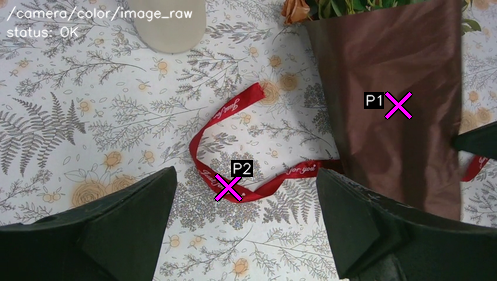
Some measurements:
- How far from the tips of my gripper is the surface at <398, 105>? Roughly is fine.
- Distance from the fingertips to the surface at <398, 105>: 232 millimetres.
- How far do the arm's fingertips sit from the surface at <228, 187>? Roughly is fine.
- The surface at <228, 187> is located 199 millimetres from the end effector's fingertips.
